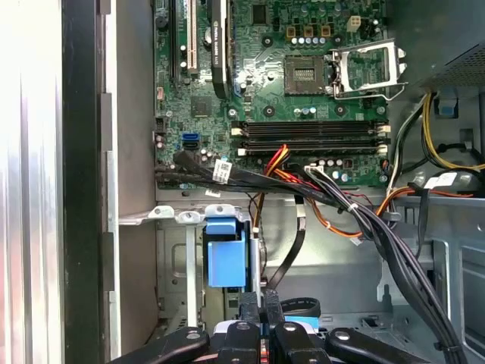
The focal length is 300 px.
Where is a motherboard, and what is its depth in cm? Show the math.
Pixel: (248, 73)
Opposite edges: (154, 93), (371, 93)
Apparent size = 371 - 154 = 217 px
Physical size ≈ 22.4 cm
Depth = focal length · physical size / apparent size = 300 · 22.4 / 217 = 31.0 cm
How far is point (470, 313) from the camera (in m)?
0.21
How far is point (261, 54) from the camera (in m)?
0.32
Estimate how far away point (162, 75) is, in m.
0.32
